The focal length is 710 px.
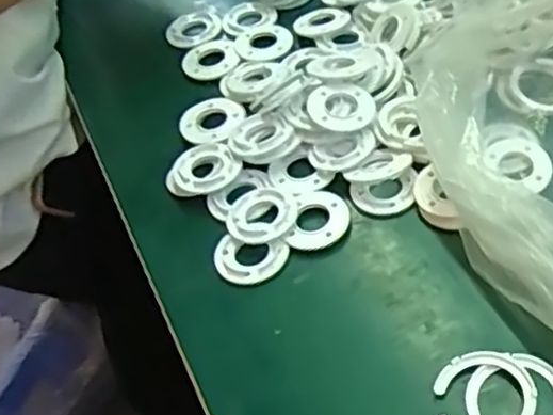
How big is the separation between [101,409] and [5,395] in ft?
0.55

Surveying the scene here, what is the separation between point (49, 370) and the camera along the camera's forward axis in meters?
1.22

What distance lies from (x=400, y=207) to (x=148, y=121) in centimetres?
21.5

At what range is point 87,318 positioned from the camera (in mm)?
1310

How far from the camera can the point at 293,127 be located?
47.7 cm

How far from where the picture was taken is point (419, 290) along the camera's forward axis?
0.40m

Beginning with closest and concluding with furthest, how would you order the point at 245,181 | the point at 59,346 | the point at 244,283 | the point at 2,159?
the point at 244,283
the point at 245,181
the point at 2,159
the point at 59,346

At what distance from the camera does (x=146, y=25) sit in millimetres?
666

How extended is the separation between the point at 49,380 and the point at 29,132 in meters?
0.76

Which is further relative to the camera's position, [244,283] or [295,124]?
[295,124]

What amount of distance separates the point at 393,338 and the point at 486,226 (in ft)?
0.26

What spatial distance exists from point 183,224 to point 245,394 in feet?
0.45

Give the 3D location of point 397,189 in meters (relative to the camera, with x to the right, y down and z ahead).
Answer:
(0.077, -0.012, 0.447)

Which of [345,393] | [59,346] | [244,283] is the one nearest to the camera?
[345,393]

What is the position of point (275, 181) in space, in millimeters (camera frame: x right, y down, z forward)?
(0, -16, 470)

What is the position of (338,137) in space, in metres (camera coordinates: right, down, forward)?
(0.041, -0.046, 0.468)

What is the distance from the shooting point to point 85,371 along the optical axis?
1.25 meters

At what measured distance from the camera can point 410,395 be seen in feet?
1.17

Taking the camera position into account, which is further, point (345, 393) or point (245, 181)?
point (245, 181)

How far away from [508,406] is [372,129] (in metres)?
0.20

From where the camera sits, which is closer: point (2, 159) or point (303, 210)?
point (303, 210)

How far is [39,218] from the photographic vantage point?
2.036ft

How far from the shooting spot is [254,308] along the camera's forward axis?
413 mm
